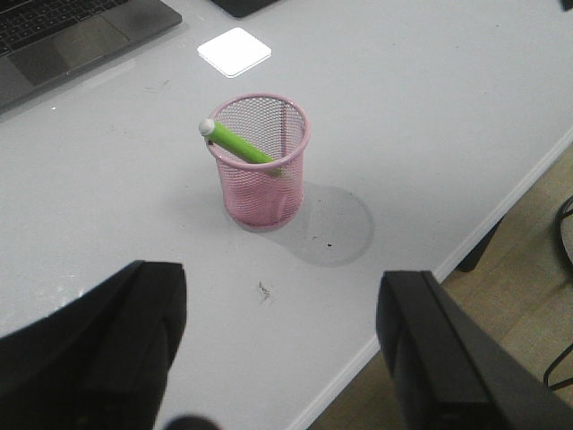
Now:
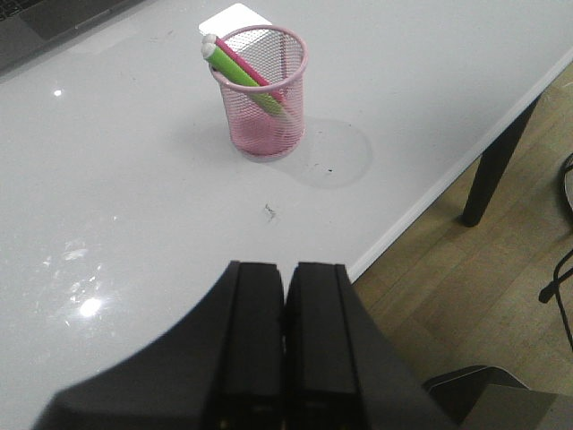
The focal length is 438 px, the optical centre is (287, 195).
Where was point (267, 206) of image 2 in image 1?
[260, 284]
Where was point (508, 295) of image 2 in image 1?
[503, 345]
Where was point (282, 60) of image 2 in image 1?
[282, 128]
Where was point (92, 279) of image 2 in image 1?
hidden
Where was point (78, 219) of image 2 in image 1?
[54, 291]
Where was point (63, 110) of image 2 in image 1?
[47, 164]
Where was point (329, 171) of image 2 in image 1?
[329, 246]
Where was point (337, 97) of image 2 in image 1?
[338, 162]
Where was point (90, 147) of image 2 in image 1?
[74, 207]
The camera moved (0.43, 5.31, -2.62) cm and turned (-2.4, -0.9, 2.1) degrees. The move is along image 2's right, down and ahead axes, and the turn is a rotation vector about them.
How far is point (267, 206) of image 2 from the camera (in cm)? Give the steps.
Match in image 1: (260, 284)
Lens distortion: small
Corrected for the turn = (260, 284) rotated by (2.4, 0.9, -2.1) degrees = (270, 266)
Parallax in y = 266 - 206 = 60 px
Pixels from centre = 266 - 195 = 71 px
Depth = (focal length * move down - pixels from centre * move ahead) / parallax = (438 * 5.31 - 71 * (-2.62)) / 60 = (2325.78 - (-186.02)) / 60 = 2511.8 / 60 = 41.9 cm
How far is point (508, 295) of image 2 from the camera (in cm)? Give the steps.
Match in image 1: (503, 345)
Lens distortion: small
Corrected for the turn = (503, 345) rotated by (2.4, 0.9, -2.1) degrees = (514, 318)
Parallax in y = 318 - 295 = 23 px
Pixels from centre = 318 - 195 = 123 px
Depth = (focal length * move down - pixels from centre * move ahead) / parallax = (438 * 5.31 - 123 * (-2.62)) / 23 = (2325.78 - (-322.26)) / 23 = 2648.04 / 23 = 115.1 cm
